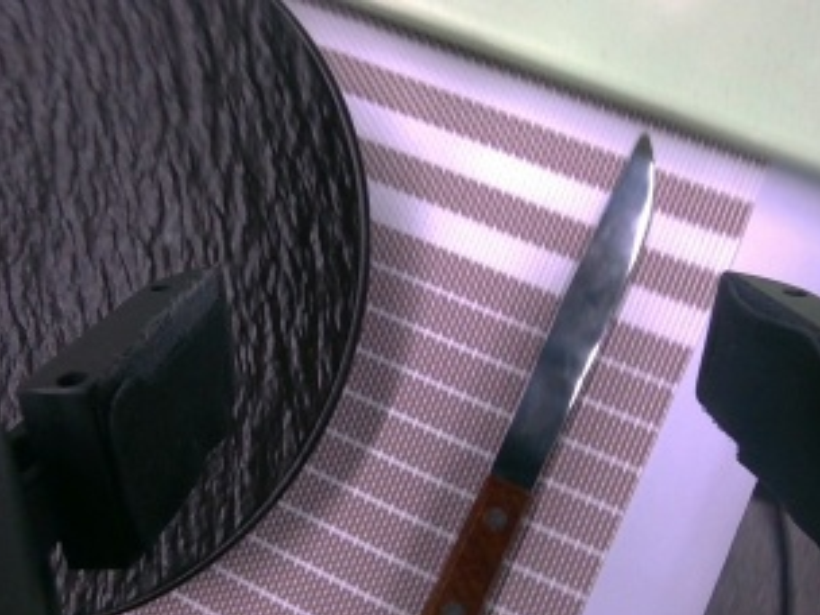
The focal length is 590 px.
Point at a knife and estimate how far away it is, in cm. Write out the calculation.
Location: (557, 392)
Edges: (526, 390), (571, 410)
Apparent size = √((571 - 526)² + (410 - 390)²) = 49 px
Actual size ≈ 1.3 cm
Distance = focal length · actual size / apparent size = 590 · 1.3 / 49 = 15.7 cm
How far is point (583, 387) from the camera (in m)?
0.16
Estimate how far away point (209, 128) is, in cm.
17.2
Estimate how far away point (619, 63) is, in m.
0.17
